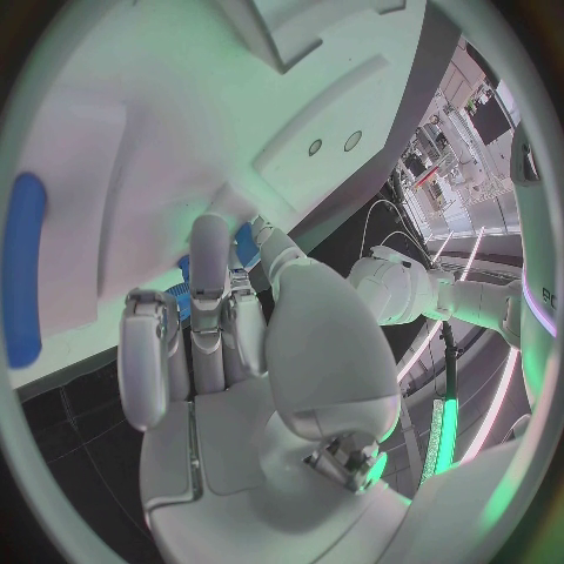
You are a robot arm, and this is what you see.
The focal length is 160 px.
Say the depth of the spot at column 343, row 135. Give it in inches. About 4.1 in
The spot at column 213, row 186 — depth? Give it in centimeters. About 8.5 cm
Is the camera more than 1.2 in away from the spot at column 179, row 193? Yep
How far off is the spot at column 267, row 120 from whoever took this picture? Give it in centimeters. About 6.8 cm
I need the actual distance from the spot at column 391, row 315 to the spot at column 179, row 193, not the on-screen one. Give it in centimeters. About 28.3 cm
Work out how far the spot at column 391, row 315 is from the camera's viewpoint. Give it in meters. About 0.209 m
